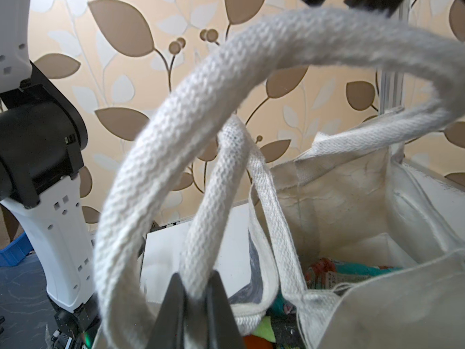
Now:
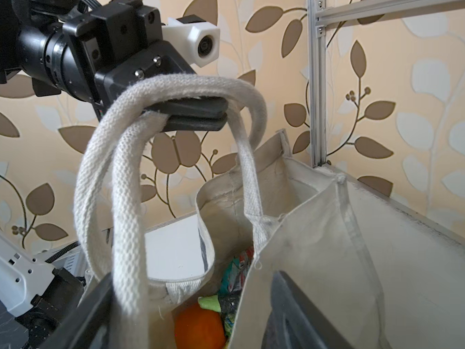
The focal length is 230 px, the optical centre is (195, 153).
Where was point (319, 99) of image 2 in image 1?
[395, 75]
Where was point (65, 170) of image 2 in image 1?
[101, 154]
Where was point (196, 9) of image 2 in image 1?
out of view
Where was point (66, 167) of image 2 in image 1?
[102, 151]
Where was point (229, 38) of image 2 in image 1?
[282, 2]
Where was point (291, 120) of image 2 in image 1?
[354, 102]
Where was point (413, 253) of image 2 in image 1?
out of view
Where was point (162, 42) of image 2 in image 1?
moved
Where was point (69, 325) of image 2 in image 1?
on the gripper
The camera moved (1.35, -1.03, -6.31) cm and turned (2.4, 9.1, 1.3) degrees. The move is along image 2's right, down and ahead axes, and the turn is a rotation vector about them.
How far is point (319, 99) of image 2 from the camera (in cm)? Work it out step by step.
Same point in image 1: (395, 75)
Lens distortion: small, but non-square pixels can throw off triangulation
Estimated depth ~ 72.0 cm
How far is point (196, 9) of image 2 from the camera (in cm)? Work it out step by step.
Same point in image 1: out of view, so can't triangulate
Estimated depth ~ 57.5 cm
